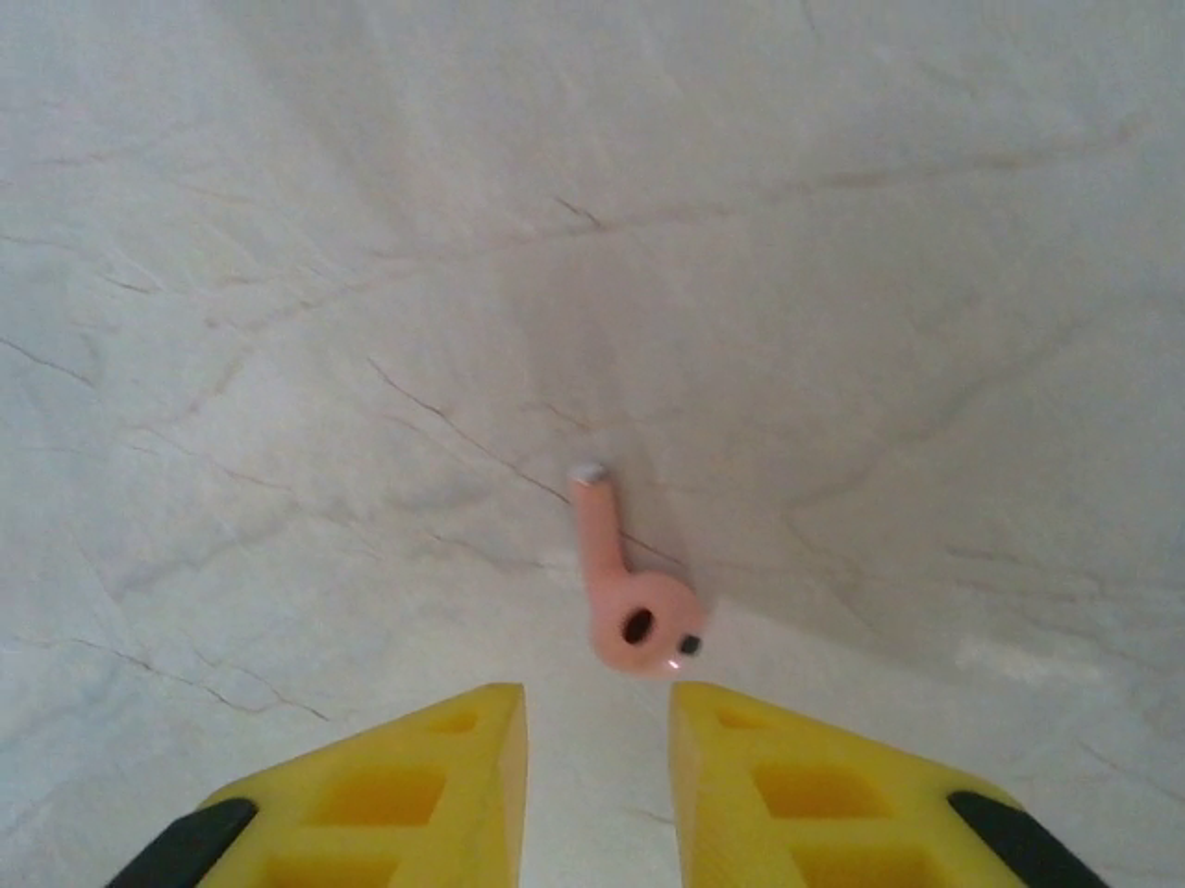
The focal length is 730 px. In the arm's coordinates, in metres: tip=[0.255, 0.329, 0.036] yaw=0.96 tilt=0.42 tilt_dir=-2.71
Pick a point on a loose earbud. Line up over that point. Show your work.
Loose earbud: pixel (630, 596)
Where the gripper would land: (641, 645)
Offset right in the image ~ -0.002 m
Offset up in the image ~ 0.008 m
Image right, in the arm's axes = (cos(yaw), sin(yaw)) = (cos(0.96), sin(0.96)) = (0.574, 0.819)
Image up, in the arm's axes = (-sin(yaw), cos(yaw)) = (-0.819, 0.574)
Move = offset right * image right + offset up * image up = -0.002 * (0.574, 0.819) + 0.008 * (-0.819, 0.574) = (-0.008, 0.003) m
Goal = tip + move = (0.255, 0.329) + (-0.008, 0.003) = (0.247, 0.332) m
Length of the move = sqrt((-0.008)**2 + 0.003**2) = 0.009 m
Already lined up (within 0.02 m)? 0.009 < 0.02, so yes
